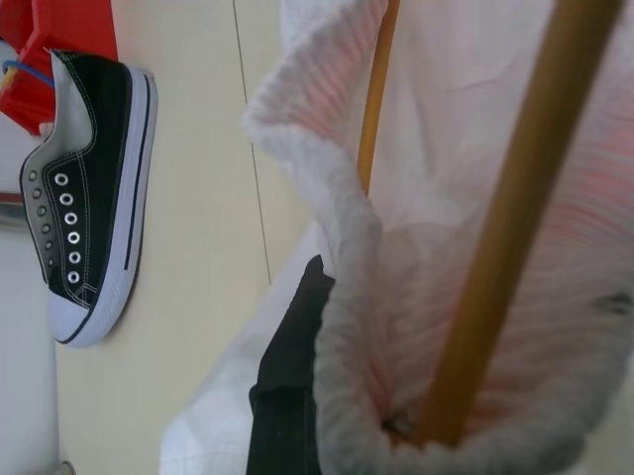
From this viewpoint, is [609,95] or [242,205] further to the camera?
[242,205]

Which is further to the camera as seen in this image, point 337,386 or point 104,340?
point 104,340

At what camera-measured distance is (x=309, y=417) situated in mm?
64

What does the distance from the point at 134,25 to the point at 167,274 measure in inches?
10.37

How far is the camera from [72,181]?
0.345 m

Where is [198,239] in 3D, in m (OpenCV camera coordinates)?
(-0.090, 0.000, 0.298)

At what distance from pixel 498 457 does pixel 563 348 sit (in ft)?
0.129

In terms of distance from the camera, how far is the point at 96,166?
344mm

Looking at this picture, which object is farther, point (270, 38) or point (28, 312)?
point (28, 312)

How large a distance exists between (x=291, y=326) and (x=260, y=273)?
175 mm

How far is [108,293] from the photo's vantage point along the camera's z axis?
1.128 ft

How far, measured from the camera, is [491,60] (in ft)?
0.536

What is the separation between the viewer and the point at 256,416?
0.065m

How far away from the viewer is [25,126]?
18.48 inches

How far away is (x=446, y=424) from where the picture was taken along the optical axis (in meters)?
0.073

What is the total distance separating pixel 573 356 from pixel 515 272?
0.081 ft

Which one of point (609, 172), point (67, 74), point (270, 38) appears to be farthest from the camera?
point (67, 74)

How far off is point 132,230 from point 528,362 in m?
0.337

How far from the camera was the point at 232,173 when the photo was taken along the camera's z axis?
0.907 feet

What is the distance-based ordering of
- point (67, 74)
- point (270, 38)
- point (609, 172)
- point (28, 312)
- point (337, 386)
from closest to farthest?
point (337, 386)
point (609, 172)
point (270, 38)
point (67, 74)
point (28, 312)

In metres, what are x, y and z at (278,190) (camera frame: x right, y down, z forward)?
(-0.024, -0.030, 0.241)

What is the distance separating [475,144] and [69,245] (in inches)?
13.49

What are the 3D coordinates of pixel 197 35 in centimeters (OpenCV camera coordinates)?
(-9.8, -16.8, 31.9)
